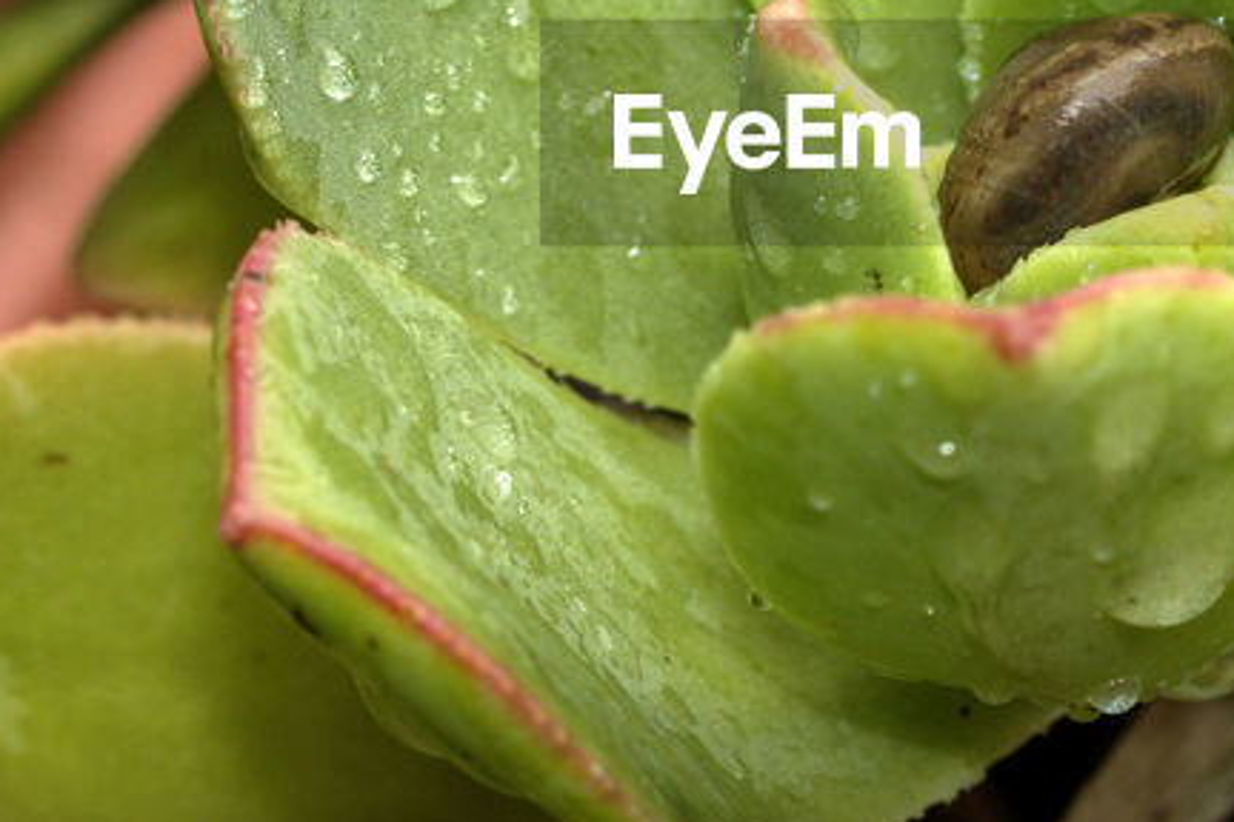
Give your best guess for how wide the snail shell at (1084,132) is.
0.8 cm.
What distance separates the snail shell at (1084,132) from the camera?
14.2 cm.
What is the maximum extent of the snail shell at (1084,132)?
1.4 cm.
